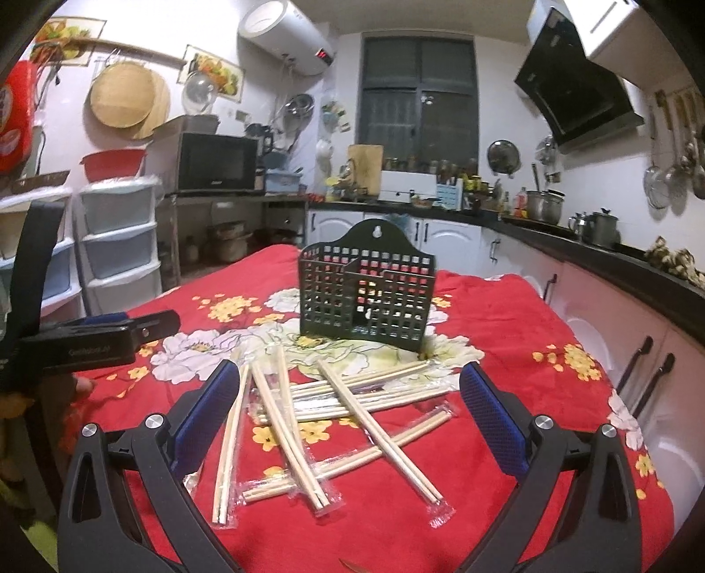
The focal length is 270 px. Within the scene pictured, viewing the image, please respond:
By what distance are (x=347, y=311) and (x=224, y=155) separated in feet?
3.438

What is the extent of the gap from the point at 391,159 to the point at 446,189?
1.895 feet

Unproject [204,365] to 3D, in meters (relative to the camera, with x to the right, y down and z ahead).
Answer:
(-0.172, 0.089, 0.276)

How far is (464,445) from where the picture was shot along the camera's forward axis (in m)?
0.192

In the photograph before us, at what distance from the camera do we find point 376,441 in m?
0.197

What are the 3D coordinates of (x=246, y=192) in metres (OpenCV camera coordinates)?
(-0.511, -0.479, 1.213)

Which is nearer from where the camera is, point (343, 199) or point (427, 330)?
point (427, 330)

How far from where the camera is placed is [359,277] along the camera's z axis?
0.335 metres

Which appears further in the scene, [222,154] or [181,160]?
[222,154]

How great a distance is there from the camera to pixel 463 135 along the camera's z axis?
2.012m

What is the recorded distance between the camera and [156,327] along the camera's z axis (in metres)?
0.171

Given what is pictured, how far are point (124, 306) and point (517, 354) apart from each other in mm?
1162

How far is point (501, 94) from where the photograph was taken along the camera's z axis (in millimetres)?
1685

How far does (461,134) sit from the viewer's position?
6.607 ft

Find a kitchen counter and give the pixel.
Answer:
[617,251]

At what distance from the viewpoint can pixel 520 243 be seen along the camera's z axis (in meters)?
0.869

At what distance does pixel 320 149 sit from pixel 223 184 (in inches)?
52.75

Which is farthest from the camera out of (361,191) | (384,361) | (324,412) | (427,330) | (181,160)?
(361,191)
